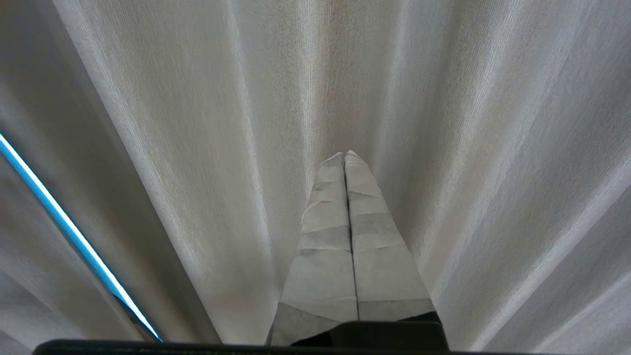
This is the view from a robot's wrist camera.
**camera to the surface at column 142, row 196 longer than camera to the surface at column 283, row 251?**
no

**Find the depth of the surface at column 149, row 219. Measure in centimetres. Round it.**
51 centimeters

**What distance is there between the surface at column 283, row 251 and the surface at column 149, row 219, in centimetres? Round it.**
23 centimeters

